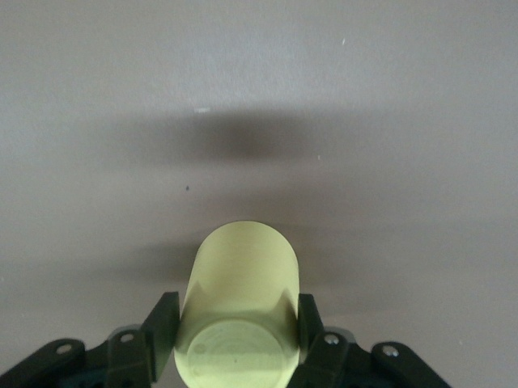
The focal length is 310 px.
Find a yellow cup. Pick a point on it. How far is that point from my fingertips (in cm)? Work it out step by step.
Where the fingertips would meet: at (240, 309), depth ≈ 16.4 cm
Yellow cup: at (236, 339), depth ≈ 12.0 cm
Ahead = object depth - fingertip depth = 12.0 - 16.4 = -4.4 cm
Right of the fingertips ≈ 0.1 cm
Down from the fingertips ≈ -0.4 cm
Straight-line distance = sqrt(ahead^2 + right^2 + down^2) = sqrt((-4.4)^2 + 0.1^2 + (-0.4)^2) = 4.4 cm
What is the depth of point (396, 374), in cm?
9.4
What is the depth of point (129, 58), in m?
0.18
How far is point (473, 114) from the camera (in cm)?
19.4
